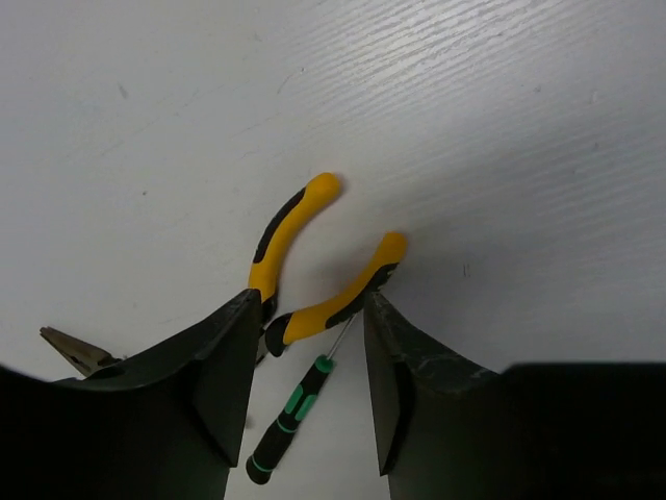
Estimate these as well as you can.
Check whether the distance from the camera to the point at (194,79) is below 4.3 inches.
No.

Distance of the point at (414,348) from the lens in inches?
3.6

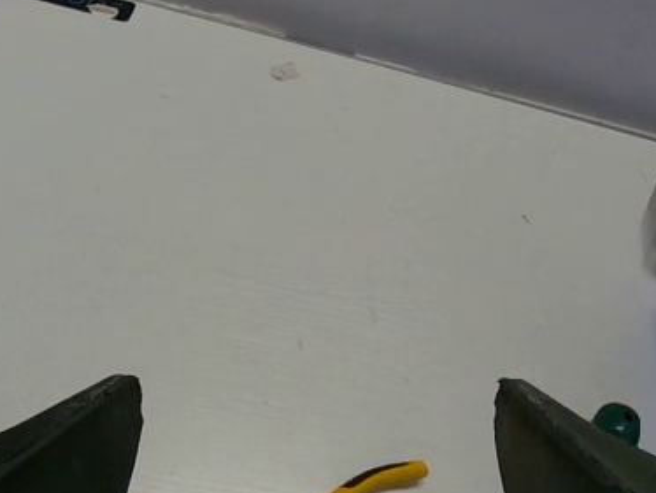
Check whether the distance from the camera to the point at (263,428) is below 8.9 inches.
No.

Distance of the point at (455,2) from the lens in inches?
27.6

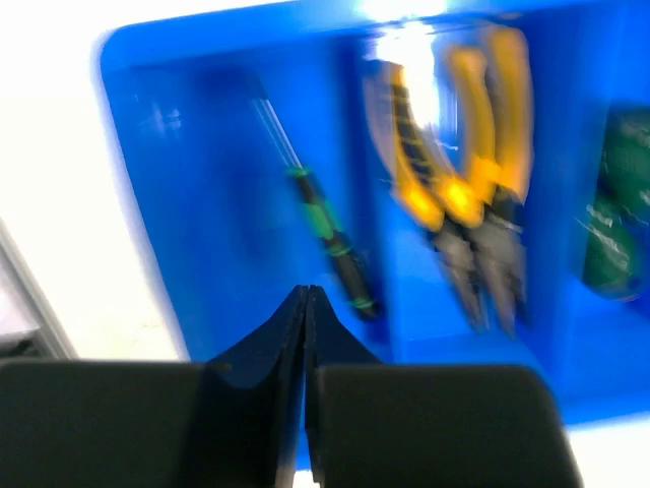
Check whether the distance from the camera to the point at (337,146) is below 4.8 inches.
No.

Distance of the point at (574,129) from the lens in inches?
6.5

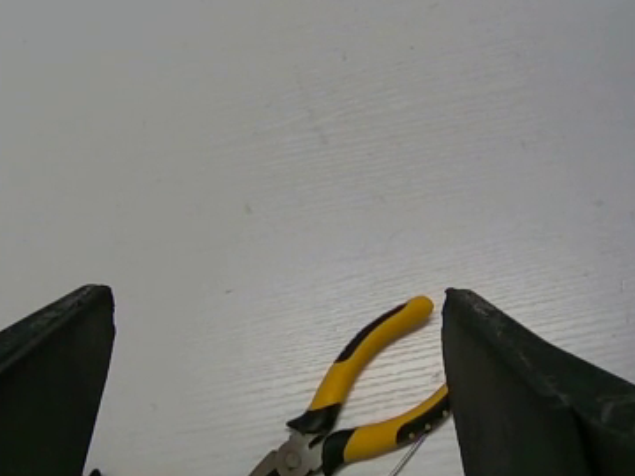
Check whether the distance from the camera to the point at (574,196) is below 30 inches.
Yes.

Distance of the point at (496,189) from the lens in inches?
15.7

